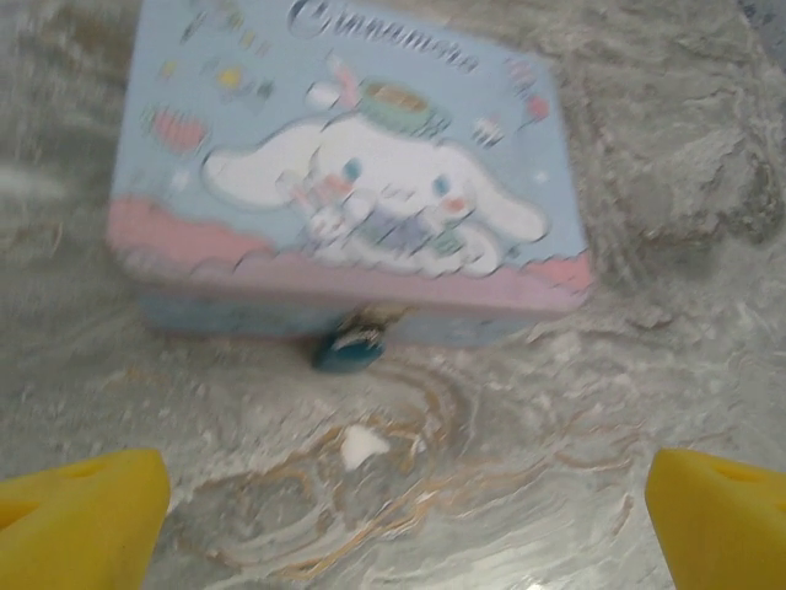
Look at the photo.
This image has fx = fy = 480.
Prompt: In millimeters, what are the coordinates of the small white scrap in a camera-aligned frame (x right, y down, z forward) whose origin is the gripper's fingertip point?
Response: (-19, 32, 120)

